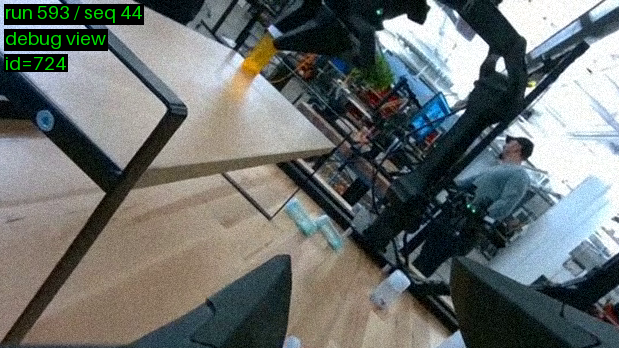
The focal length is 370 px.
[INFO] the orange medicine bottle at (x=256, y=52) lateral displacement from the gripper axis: Left 11.9 centimetres.
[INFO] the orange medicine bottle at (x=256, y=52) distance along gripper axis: 39.4 centimetres.
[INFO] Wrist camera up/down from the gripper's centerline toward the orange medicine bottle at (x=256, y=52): Up.
